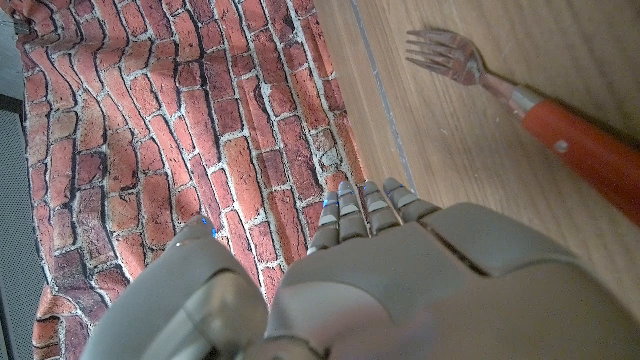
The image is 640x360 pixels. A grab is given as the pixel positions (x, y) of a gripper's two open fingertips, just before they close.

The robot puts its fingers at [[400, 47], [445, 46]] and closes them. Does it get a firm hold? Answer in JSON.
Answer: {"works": false, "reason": "slips"}

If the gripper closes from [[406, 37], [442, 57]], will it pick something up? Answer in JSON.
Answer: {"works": false, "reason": "slips"}

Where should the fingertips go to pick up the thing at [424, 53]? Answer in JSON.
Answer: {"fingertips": [[418, 81], [426, 3]]}

